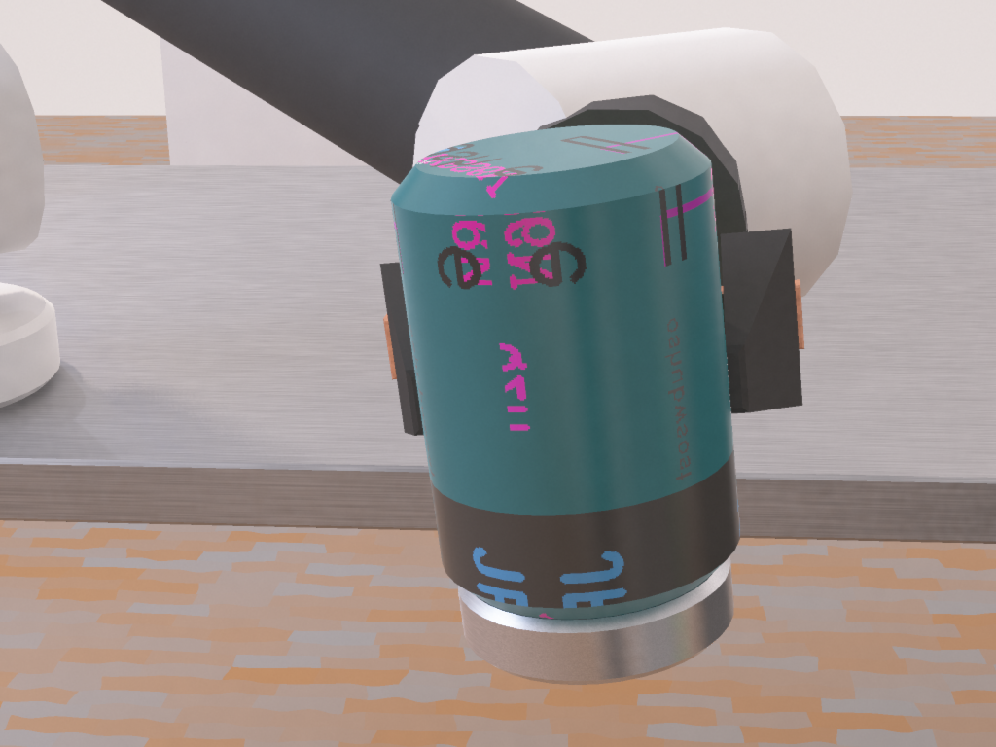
**Question:** How far does the jar at 574,396 lie from the point of view of this shot?
**Answer:** About 30.3 cm.

**Question:** Which is nearest the camera out of the spot at pixel 353,603 and the spot at pixel 567,609?
**Answer:** The spot at pixel 567,609.

**Question:** Work out how far the spot at pixel 417,459 is from the camera's viewpoint.
**Answer:** About 67.7 cm.

**Question:** Is the spot at pixel 60,561 nearer to the camera than the spot at pixel 215,50, or the other way round?
**Answer:** The spot at pixel 215,50.

**Question:** How much extra distance from the camera does the spot at pixel 329,738 have compared with the spot at pixel 893,180?
**Answer:** About 53.2 cm.

